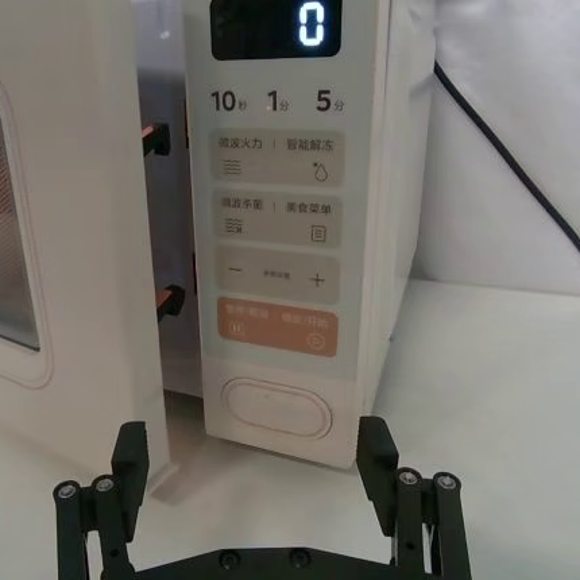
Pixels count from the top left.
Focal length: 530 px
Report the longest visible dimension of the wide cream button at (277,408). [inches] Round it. approximately 2 inches
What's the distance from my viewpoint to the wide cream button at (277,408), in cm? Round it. approximately 27 centimeters
